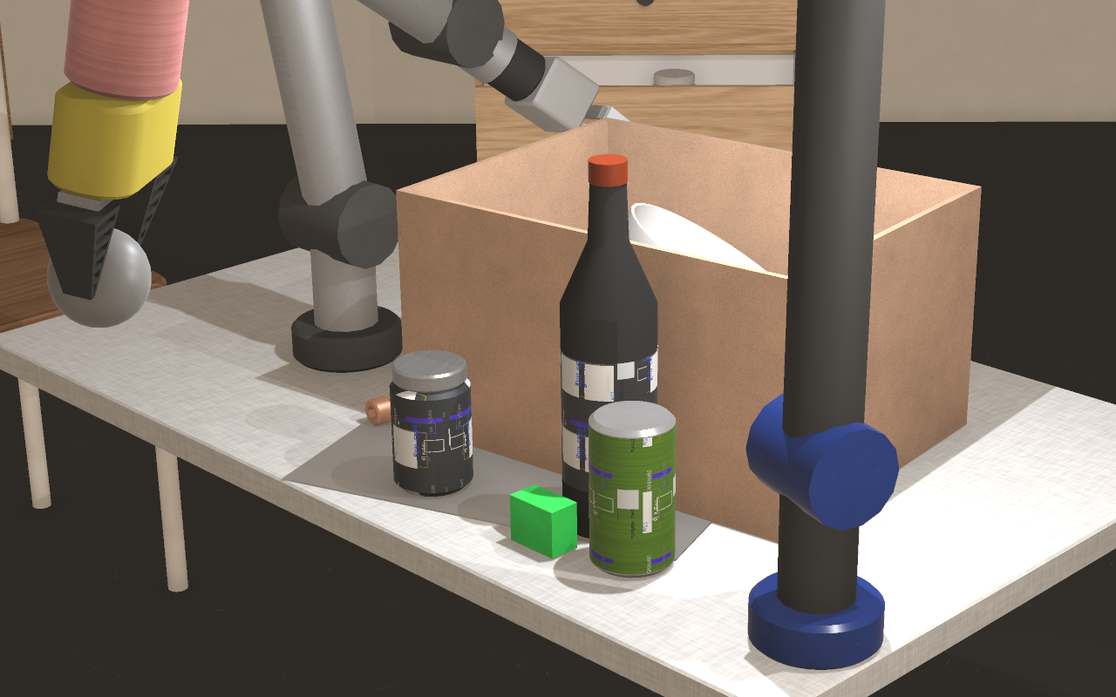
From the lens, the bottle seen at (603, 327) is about one hundred fifty-seven centimetres away.
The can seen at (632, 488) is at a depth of one hundred fifty-four centimetres.
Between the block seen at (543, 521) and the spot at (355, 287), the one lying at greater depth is the spot at (355, 287).
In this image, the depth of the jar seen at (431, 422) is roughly one hundred sixty-eight centimetres.
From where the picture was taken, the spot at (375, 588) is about two hundred ninety-two centimetres away.
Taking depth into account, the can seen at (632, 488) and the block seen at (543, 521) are nine centimetres apart.
